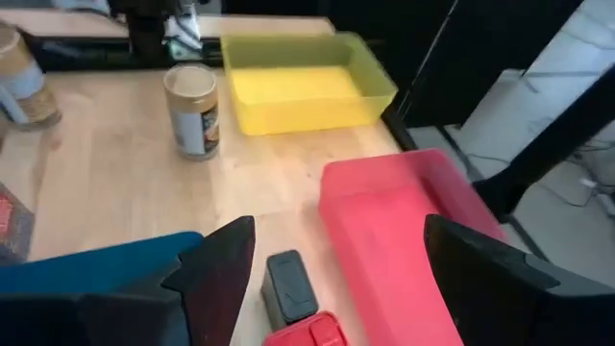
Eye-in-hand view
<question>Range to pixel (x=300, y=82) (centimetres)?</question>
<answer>About 57.7cm.</answer>
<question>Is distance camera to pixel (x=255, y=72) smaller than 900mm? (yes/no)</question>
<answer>Yes.</answer>
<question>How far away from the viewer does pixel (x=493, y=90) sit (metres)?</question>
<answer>About 2.343m.</answer>
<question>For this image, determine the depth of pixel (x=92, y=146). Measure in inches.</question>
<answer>About 16.0in.</answer>
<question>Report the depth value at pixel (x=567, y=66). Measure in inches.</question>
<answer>About 113.9in.</answer>
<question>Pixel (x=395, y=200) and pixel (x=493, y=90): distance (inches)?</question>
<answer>About 93.6in.</answer>
